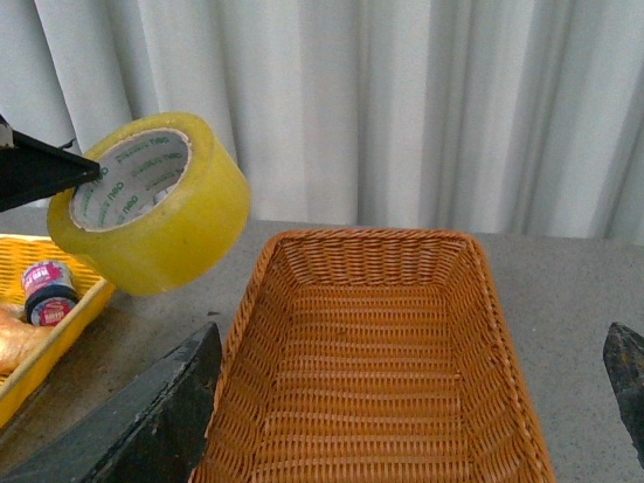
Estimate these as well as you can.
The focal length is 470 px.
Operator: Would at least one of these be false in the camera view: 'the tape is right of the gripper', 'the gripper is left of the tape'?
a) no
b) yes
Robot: b
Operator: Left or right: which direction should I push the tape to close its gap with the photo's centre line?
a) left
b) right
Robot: b
